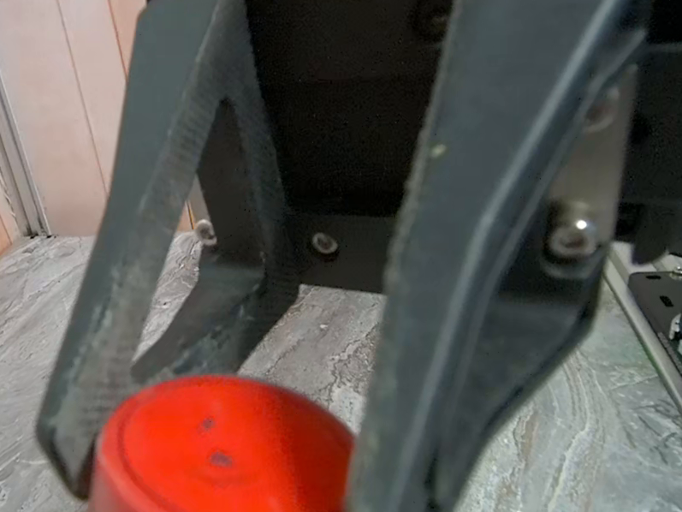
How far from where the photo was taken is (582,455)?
0.417 m

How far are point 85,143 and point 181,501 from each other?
0.763m

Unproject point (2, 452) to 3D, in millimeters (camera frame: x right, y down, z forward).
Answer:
(-275, 152, 419)

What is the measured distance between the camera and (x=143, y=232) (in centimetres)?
7.9

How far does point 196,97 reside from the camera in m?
0.089

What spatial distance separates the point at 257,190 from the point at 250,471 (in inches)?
2.36

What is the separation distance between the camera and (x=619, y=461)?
41.2cm

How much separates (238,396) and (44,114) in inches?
30.13

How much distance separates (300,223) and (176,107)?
1.67 inches

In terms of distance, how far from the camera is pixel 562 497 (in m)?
0.391

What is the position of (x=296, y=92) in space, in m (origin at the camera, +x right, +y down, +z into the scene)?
(-0.009, -0.029, 0.111)

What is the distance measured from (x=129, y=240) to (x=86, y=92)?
0.712 metres

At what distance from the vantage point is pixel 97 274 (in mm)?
76

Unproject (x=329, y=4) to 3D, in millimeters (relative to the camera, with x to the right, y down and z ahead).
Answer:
(-3, -39, 98)

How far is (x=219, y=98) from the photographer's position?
96mm

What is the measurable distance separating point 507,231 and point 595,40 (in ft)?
0.074

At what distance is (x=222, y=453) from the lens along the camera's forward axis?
63 millimetres

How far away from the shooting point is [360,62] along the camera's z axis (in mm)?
103
